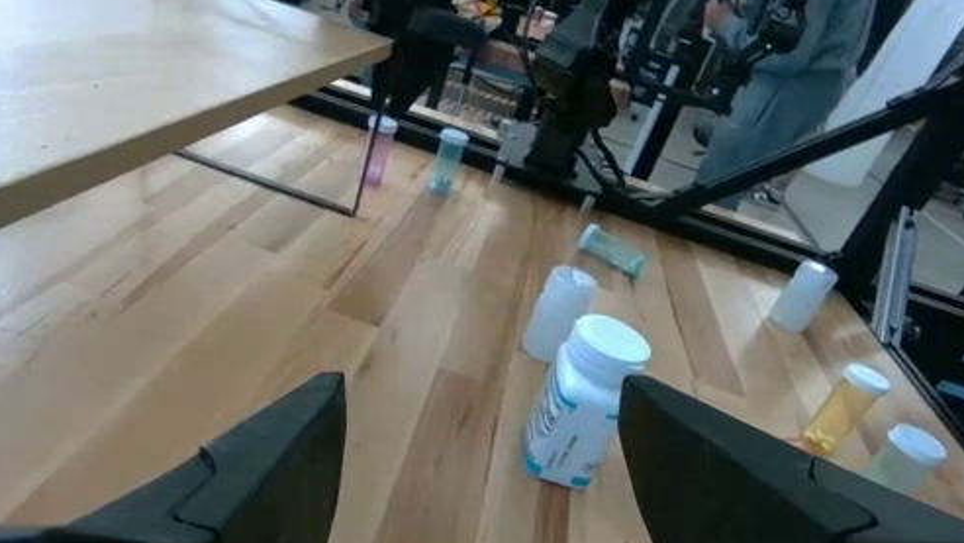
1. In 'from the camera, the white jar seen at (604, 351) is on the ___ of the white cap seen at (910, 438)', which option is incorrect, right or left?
right
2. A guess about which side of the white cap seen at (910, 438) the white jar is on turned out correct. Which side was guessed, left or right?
left
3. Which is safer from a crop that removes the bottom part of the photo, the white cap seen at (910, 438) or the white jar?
the white jar
